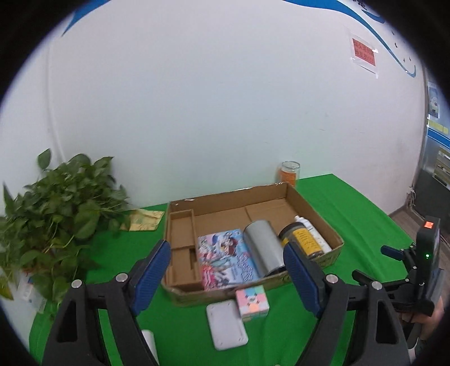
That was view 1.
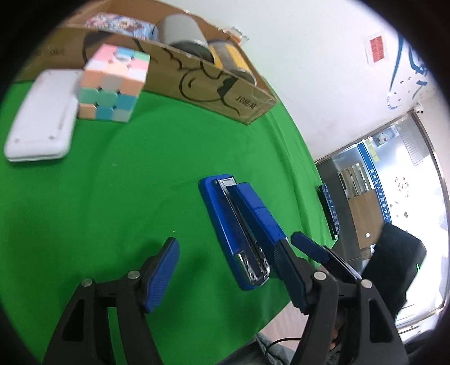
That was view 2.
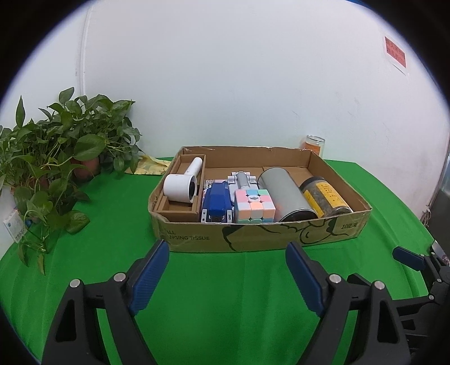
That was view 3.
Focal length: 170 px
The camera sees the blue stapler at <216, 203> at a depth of 30.6 cm.
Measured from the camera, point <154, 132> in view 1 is 58.7 cm away.
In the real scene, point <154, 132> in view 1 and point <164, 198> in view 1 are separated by 29.7 cm, point to point.
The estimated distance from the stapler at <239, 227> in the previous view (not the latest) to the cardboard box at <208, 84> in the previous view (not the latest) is 17.5 cm.
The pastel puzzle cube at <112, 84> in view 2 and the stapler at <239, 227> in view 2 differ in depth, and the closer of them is the pastel puzzle cube.
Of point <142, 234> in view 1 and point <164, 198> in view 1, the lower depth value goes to point <142, 234> in view 1.
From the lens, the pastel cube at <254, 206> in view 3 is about 27.4 cm away.
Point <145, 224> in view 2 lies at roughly 12.8 cm from the camera.
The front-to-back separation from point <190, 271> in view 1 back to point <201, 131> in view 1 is 21.9 cm.
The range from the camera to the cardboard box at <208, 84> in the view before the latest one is 18.7 cm.
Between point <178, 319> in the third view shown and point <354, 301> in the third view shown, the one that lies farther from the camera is point <178, 319> in the third view shown.
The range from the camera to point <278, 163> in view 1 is 73.5 cm.
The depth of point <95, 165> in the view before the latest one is 11.3 cm.
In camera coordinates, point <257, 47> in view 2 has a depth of 52.6 cm.
